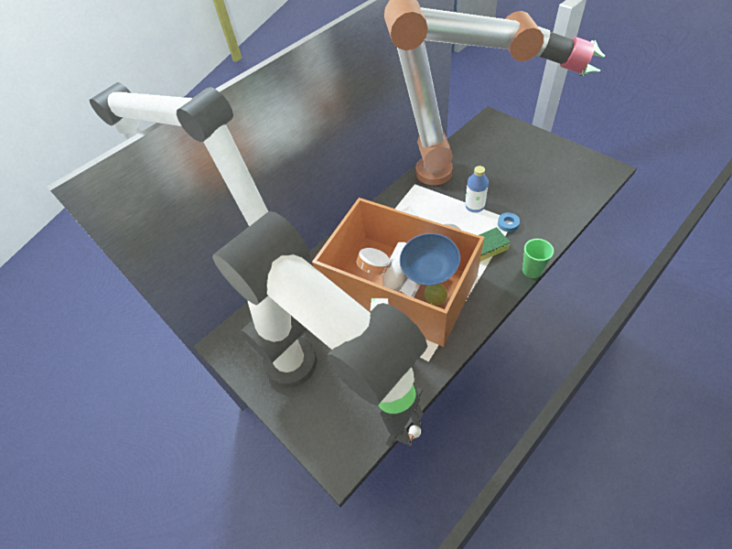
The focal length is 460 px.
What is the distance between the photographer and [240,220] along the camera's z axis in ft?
4.79

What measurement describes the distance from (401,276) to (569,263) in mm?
1506

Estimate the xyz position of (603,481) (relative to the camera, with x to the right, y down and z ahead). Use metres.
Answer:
(0.916, 0.800, 1.785)

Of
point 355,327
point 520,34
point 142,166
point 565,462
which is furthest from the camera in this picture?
point 565,462

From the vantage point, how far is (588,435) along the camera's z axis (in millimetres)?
1889

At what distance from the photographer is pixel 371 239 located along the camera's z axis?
4.829 feet

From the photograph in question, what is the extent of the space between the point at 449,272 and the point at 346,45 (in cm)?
76.5

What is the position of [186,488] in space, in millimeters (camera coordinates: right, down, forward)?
(-745, 885, 1917)

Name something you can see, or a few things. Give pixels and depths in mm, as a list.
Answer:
- bowl [429, 259]: 1252 mm
- sponge [493, 243]: 1377 mm
- cup [536, 252]: 1327 mm

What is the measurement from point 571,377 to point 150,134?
1.06m

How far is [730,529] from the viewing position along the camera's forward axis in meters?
1.66

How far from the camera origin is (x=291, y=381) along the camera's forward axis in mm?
1181

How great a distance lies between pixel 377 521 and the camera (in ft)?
5.83

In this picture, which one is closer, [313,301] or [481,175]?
[313,301]

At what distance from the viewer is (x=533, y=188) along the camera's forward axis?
5.070 ft

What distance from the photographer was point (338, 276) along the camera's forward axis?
48.01 inches

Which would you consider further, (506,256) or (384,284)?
(506,256)

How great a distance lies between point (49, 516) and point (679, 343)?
2803mm
